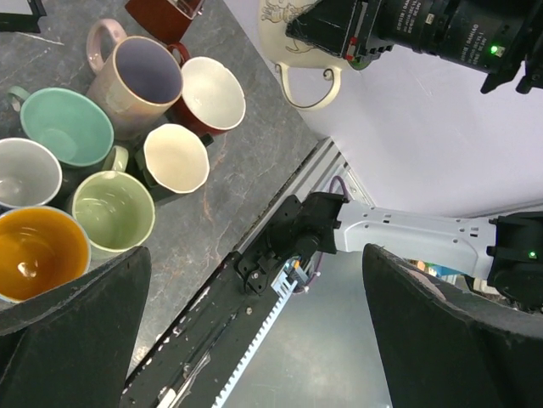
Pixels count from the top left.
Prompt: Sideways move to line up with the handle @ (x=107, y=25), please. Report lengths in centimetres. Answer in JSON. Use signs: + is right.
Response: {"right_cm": -17.2}

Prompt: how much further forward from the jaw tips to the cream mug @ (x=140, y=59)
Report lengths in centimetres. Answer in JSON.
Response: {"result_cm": 33.6}

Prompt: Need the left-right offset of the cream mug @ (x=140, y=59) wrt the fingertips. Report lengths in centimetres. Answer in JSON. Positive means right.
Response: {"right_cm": -14.0}

